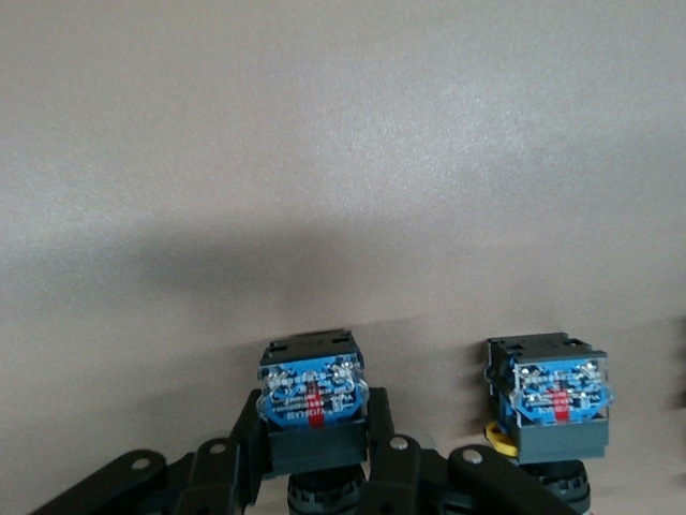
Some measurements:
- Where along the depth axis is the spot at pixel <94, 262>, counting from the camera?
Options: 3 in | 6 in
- 6 in
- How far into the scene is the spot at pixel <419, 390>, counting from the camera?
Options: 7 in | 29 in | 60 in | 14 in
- 7 in
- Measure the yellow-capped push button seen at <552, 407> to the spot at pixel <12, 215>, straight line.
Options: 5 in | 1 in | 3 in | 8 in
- 8 in
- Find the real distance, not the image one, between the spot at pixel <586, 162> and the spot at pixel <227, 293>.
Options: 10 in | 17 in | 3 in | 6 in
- 6 in
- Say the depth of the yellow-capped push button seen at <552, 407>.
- 6 in
